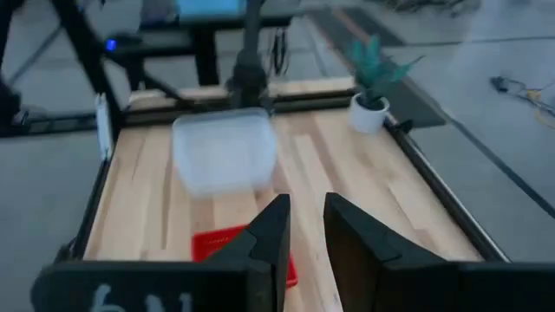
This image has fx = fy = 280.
Depth of the white scrawl near x=101, y=296 from the viewer? -> 3 centimetres
Depth of the spot at x=516, y=250 from the viewer? -> 155 centimetres
Depth of the spot at x=403, y=156 from the viewer? -> 75 centimetres
Depth of the spot at x=538, y=100 from the viewer? -> 261 centimetres
